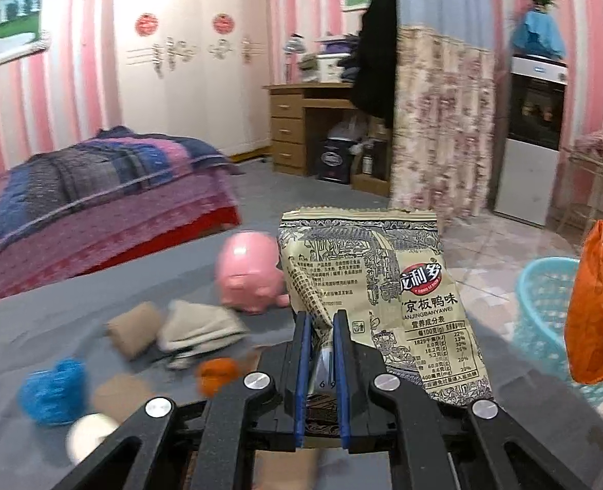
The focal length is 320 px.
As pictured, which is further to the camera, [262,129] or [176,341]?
[262,129]

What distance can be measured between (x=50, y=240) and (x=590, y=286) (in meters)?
1.291

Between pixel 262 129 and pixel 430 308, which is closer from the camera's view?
pixel 430 308

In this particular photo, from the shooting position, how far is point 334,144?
7.394ft

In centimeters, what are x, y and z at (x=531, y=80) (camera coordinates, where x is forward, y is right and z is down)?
(127.0, 129.7, -94.3)

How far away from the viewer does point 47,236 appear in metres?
0.836

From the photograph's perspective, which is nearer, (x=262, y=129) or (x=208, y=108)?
(x=208, y=108)

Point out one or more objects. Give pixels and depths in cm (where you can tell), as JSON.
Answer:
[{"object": "blue basket", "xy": [541, 297], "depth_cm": 41.5}, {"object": "blue wad", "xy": [53, 392]}, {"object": "snack packet", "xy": [372, 286], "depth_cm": 13.6}, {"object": "pink pig", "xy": [251, 279], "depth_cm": 33.2}]

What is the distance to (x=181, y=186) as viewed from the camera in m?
1.187

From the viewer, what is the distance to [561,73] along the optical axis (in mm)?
1110

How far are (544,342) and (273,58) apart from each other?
131.35 inches

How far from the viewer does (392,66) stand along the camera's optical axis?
55.04 inches

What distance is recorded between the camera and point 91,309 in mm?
346

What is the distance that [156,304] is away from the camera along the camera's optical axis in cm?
35.8

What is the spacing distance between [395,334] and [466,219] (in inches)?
72.63

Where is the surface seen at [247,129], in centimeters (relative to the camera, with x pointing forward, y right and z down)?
(296.1, -53.9, -113.8)

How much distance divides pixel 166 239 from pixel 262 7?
2726 millimetres

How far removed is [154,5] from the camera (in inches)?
72.01
